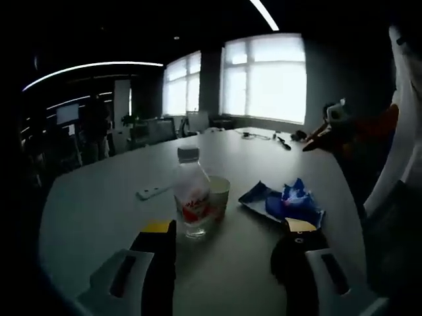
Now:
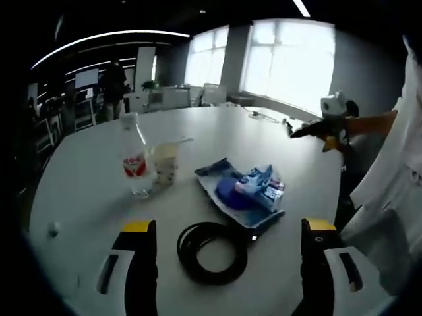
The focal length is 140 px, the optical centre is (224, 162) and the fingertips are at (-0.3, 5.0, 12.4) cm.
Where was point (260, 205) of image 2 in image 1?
[309, 211]
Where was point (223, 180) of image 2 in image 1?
[267, 201]
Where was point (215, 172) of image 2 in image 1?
[258, 196]
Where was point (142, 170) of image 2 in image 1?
[208, 210]
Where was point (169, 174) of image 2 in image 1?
[223, 208]
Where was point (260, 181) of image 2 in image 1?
[297, 193]
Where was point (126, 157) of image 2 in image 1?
[192, 200]
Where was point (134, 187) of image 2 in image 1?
[191, 230]
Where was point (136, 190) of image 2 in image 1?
[192, 233]
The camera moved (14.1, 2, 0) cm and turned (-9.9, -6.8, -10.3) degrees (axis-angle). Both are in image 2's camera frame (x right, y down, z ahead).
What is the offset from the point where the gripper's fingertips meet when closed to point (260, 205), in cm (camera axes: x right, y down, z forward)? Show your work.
Match in image 1: (309, 211)
Lens distortion: too large to triangulate
Estimated depth ≈ 27.3 cm
Right of the camera ≈ 7.3 cm
Down from the camera ≈ 9.0 cm
Offset = (right, down, depth) − fingertips = (7.3, 9.0, 27.3) − (-0.3, 5.0, 12.4) = (7.6, 4.0, 14.9) cm
Between the fingers? no
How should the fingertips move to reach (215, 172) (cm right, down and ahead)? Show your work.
Match in image 1: (258, 196)
Lens distortion: small
With the camera's turn undone = (258, 196) rotated by (9.9, 6.8, 10.3) degrees = (270, 179)
Shift in x = 270 − 215 = 55 px
Pixels from centre = 270 − 224 = 46 px
Depth = (focal length × move right − pixels from centre × move ahead) / shift = (140 × 14.1 − 46 × 0) / 55 = (1974 − 0) / 55 = 1974 / 55 = 35.9 cm
Right of the camera = (x − centre x) × depth / focal length = (215 − 224) × 35.9 / 140 = -2.3 cm
Down from the camera = (y − centre y) × depth / focal length = (172 − 162) × 35.9 / 140 = 2.6 cm
Offset = (right, down, depth) − fingertips = (-2.3, 2.6, 35.9) − (-0.3, 5.0, 12.4) = (-2.0, -2.4, 23.5) cm
Between the fingers? no
